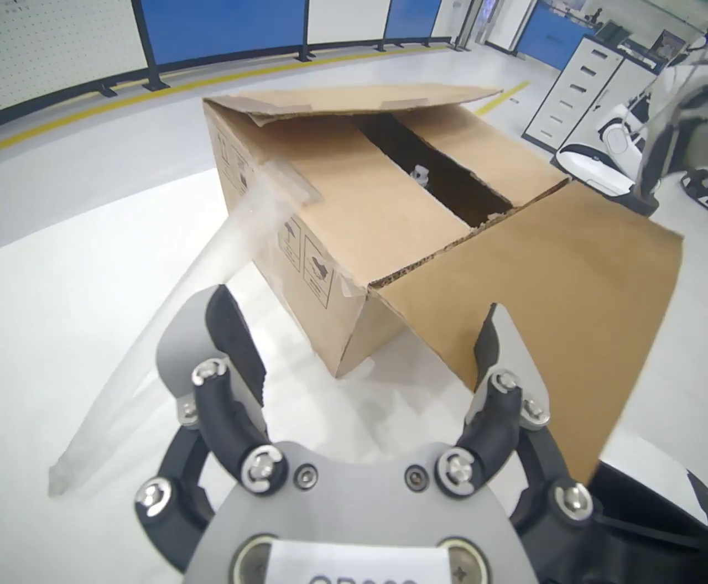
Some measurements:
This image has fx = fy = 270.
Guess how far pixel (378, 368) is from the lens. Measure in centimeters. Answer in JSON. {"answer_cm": 28.8}
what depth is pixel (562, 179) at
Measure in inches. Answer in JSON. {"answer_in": 10.8}
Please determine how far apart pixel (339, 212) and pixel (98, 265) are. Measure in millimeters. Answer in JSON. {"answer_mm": 308}
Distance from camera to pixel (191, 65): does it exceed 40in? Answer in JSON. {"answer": true}
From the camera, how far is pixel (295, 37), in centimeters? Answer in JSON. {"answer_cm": 223.5}
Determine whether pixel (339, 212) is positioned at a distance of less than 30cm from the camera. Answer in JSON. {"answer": true}
